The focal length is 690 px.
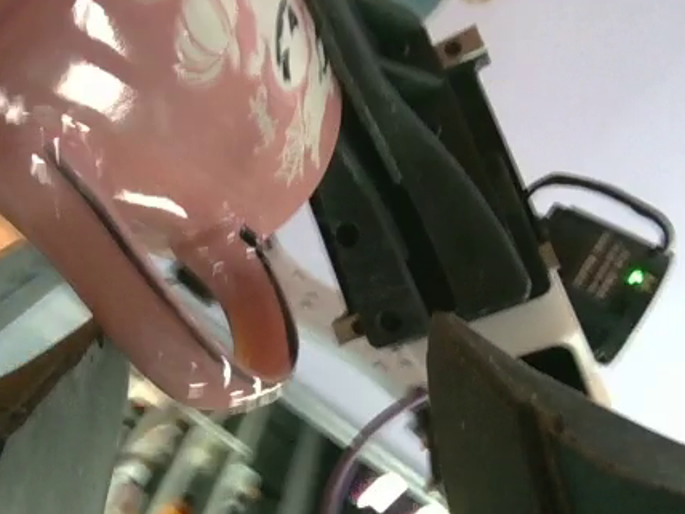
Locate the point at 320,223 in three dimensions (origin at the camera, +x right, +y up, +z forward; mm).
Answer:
(-7, 11, 224)

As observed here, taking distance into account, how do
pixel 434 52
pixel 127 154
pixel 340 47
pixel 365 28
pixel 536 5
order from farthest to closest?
1. pixel 536 5
2. pixel 434 52
3. pixel 365 28
4. pixel 340 47
5. pixel 127 154

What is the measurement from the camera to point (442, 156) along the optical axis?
207mm

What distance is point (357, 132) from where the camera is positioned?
203 mm

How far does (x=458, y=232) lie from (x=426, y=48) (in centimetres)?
6.5

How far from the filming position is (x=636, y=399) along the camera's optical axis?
41.99 inches

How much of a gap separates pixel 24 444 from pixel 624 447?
72 millimetres

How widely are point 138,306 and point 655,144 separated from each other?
951 mm

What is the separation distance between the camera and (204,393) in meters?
0.113

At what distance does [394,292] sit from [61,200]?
144mm

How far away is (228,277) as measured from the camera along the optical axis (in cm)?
13.9

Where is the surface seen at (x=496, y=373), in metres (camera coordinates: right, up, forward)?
(0.023, -0.018, 0.109)

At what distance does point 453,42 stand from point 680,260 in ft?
2.807

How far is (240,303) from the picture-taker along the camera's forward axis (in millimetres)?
139

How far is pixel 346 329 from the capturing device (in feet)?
0.822

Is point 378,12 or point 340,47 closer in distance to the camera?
point 340,47

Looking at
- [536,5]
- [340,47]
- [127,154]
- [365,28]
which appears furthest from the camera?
[536,5]

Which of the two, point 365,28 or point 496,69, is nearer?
point 365,28

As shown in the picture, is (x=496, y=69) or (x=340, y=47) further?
(x=496, y=69)

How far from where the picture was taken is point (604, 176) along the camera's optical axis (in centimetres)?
95.4

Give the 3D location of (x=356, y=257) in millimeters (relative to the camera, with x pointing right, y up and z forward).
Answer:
(4, 0, 223)

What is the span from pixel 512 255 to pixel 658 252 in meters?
0.116

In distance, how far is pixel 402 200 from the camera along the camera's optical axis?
0.716 feet
